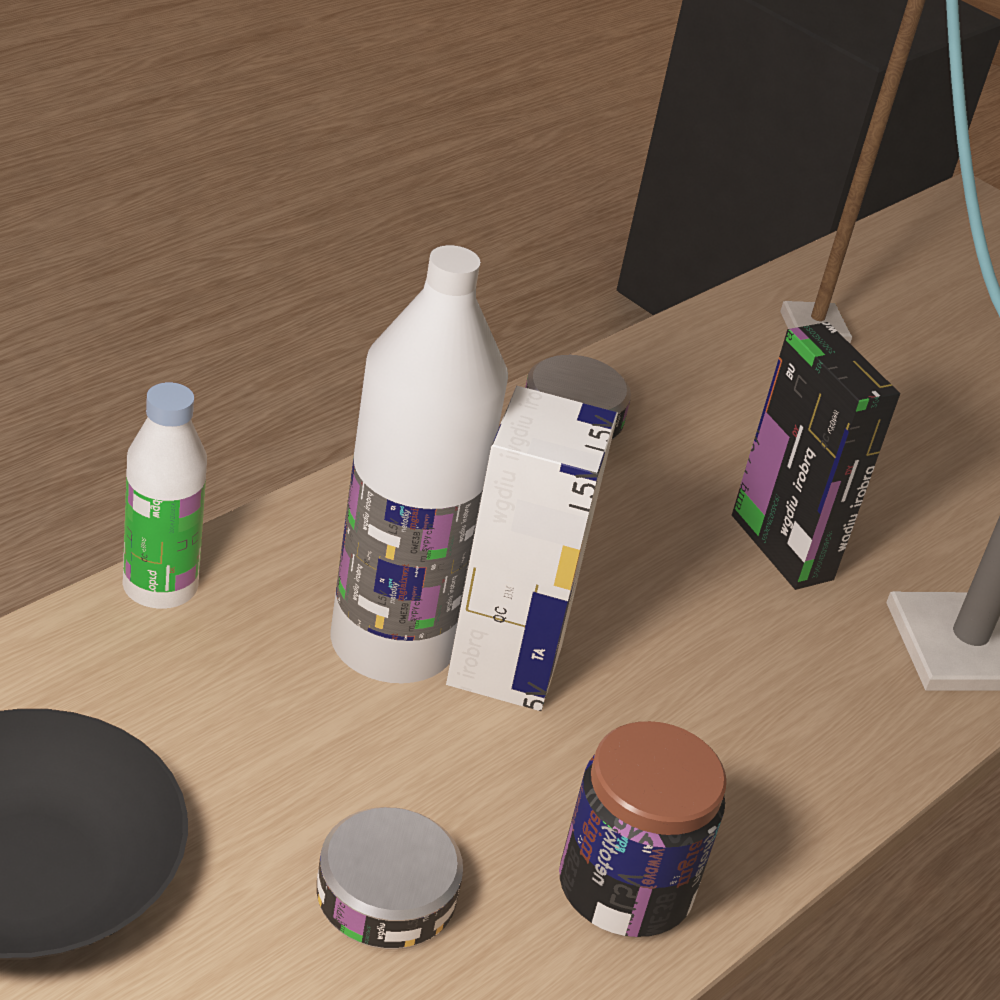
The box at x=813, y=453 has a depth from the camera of 1.36 metres.
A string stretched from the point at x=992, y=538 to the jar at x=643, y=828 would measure 0.40 metres.
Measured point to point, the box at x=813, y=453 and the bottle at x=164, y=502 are 0.46 metres apart.
